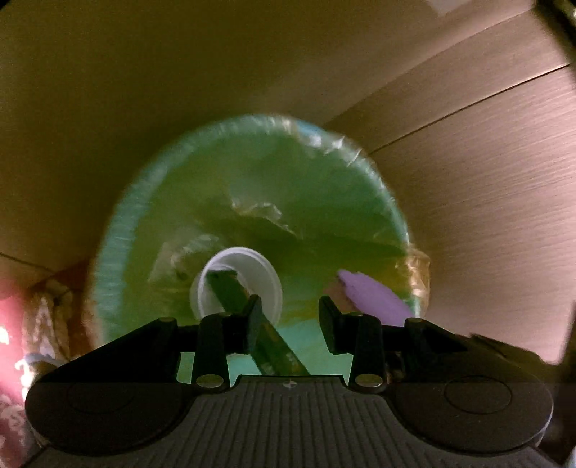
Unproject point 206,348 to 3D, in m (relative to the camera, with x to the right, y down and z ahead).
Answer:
(-0.026, 0.034, 0.077)

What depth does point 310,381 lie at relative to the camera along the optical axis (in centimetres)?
6.0

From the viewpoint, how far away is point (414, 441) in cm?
3.8

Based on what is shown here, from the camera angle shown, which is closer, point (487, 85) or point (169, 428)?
point (169, 428)

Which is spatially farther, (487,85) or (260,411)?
(487,85)

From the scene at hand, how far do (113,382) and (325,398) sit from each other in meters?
0.054

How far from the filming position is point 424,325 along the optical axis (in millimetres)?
86

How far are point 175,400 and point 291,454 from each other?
0.029 m

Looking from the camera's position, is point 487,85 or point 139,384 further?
point 487,85

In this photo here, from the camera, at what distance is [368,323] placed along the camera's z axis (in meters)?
0.093

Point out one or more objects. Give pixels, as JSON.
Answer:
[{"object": "green bin", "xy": [381, 187]}, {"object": "green wrapper", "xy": [230, 292]}, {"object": "wood-grain panel", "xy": [485, 179]}, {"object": "white cup", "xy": [268, 277]}]

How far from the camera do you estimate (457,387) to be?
0.164 feet

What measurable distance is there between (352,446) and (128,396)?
52 mm

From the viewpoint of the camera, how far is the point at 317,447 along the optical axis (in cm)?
4.0

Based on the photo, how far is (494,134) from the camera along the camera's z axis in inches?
7.10

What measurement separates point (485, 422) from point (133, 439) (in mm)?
75

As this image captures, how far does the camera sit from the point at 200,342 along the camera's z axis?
0.081 meters

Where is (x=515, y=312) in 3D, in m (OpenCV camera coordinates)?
(0.248, 0.081, 0.209)
